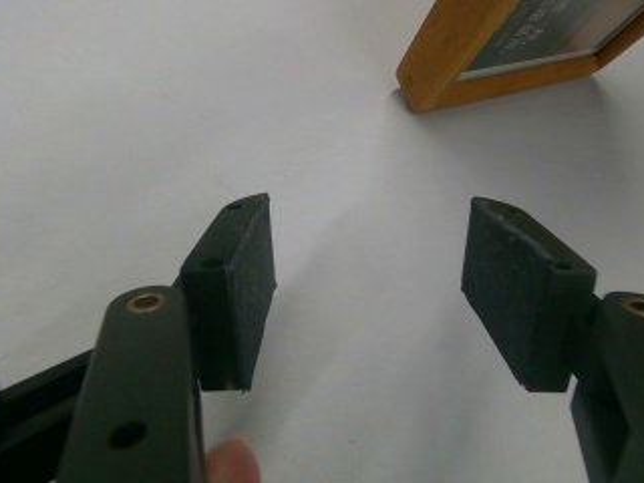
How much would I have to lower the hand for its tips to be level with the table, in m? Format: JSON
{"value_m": 0.037}

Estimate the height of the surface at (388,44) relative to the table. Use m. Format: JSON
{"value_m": 0.000}

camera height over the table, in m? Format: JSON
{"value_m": 0.125}

